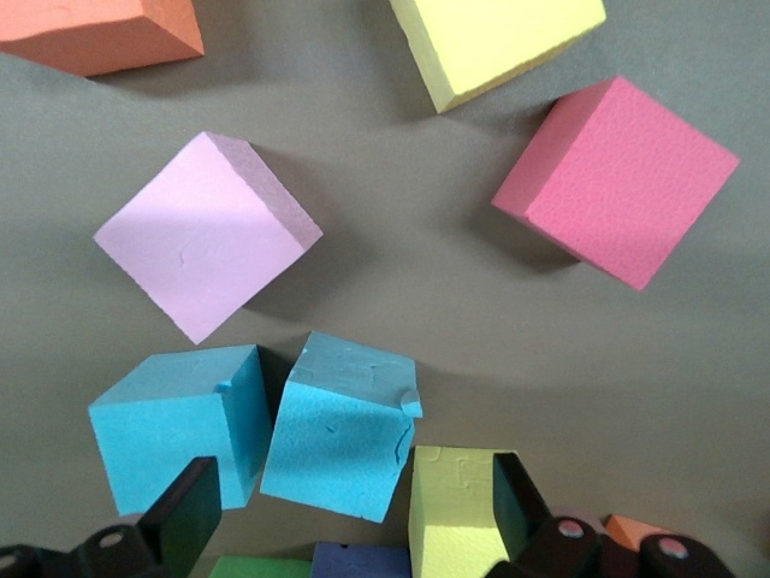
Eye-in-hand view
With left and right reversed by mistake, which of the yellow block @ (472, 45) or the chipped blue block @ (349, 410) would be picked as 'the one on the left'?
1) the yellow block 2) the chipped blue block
1)
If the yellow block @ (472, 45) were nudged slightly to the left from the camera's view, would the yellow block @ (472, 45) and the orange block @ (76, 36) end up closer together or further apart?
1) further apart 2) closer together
2)
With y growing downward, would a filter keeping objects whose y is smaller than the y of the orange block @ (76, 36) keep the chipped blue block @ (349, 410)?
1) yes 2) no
2)
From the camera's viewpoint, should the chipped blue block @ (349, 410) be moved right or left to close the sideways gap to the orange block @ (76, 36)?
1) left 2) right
1)
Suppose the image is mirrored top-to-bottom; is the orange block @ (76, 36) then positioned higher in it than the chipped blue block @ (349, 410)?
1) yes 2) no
2)
